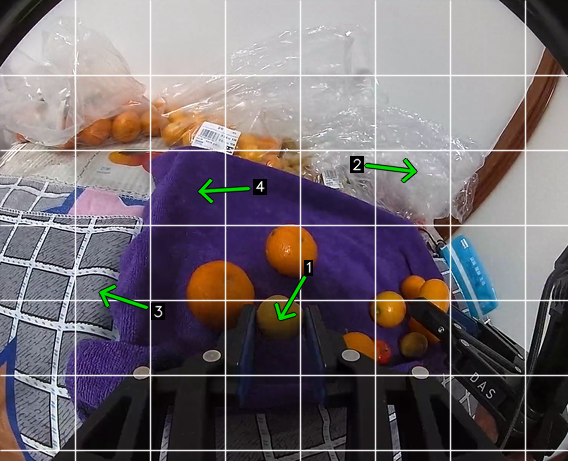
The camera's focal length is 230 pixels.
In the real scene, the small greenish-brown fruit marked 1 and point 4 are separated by 13 centimeters, point to point.
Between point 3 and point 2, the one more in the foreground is point 3.
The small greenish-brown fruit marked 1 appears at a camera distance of 11 centimeters.
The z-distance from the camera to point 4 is 19 centimeters.
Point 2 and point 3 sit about 36 centimeters from each other.
